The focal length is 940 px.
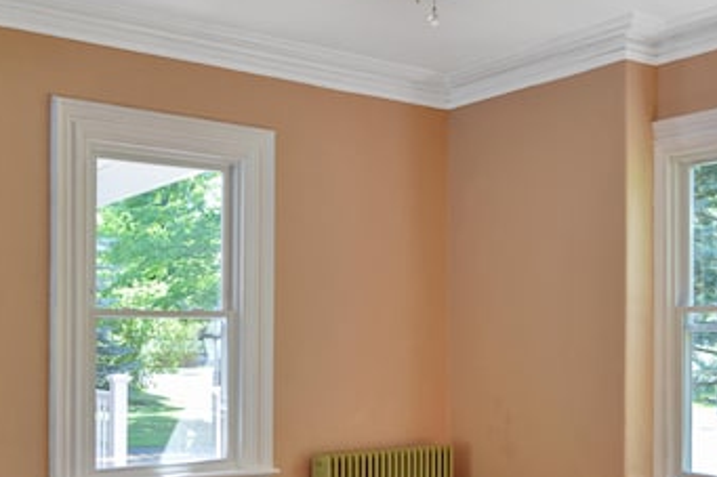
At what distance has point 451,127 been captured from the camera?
19.4ft

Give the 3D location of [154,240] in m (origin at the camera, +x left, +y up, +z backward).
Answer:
(1.05, -0.01, -4.77)

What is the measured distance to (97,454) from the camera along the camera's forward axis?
4483 millimetres

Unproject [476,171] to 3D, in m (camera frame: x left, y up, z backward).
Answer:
(-0.71, 0.41, -5.71)

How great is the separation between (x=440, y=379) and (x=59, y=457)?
2406 millimetres

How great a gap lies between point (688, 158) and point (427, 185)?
1.58 metres

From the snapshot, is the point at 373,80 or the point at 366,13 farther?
the point at 373,80

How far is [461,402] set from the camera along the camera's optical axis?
5.72 meters

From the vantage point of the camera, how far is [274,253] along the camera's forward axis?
5.10 meters

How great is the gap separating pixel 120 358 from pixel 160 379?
0.80ft

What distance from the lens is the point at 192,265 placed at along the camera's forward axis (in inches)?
193

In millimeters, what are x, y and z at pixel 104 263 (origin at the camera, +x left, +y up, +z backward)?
(1258, -125, -4593)

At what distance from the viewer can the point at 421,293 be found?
5.75 m

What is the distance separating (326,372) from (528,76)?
2.03 meters

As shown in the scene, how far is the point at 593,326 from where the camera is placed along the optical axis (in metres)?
4.96

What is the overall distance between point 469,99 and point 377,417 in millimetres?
1990

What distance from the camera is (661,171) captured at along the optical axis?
4.94 metres

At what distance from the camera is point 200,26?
474 centimetres

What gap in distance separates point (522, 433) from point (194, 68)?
2.69 meters
